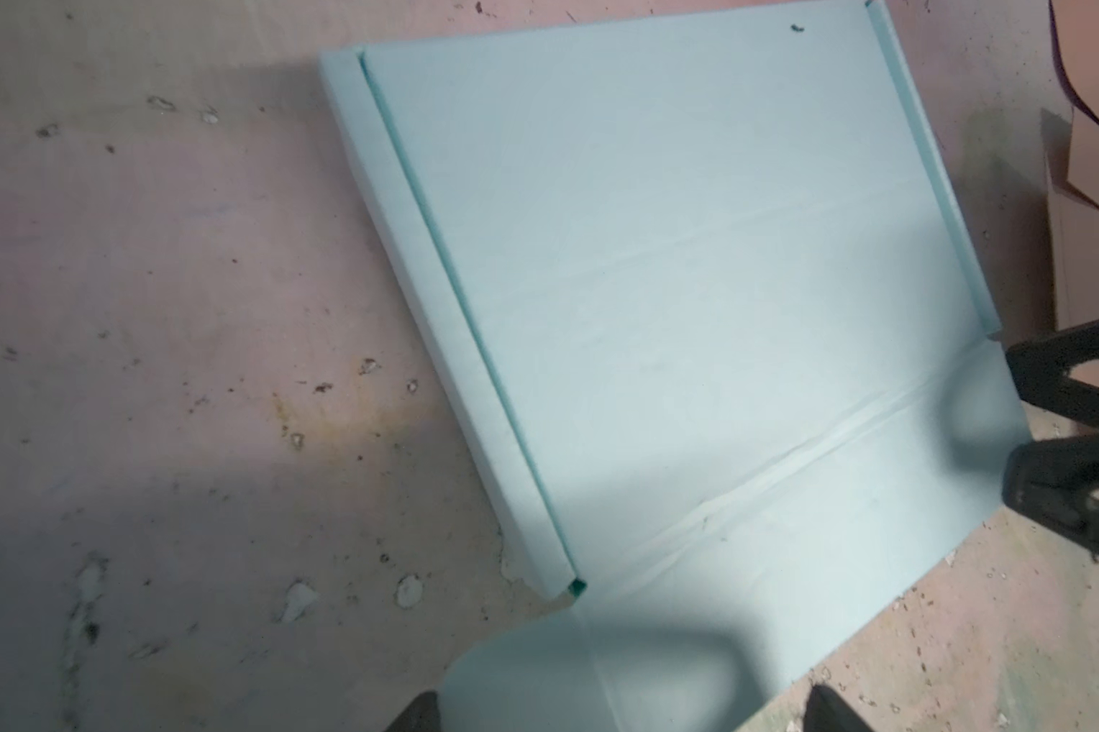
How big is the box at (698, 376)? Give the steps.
True size ~ 14.7 cm
Edge pixels: (631, 20), (761, 706)
Size in pixels = sqrt((761 - 631)**2 + (706 - 20)**2) = 698 px
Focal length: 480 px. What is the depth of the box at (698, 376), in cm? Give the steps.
Depth = focal length * true size / size in pixels = 480 * 14.7 / 698 = 10.1 cm
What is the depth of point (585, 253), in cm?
10.1
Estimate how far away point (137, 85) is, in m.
0.111
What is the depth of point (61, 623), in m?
0.097
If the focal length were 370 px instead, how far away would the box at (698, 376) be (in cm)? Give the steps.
Depth = focal length * true size / size in pixels = 370 * 14.7 / 698 = 7.8 cm
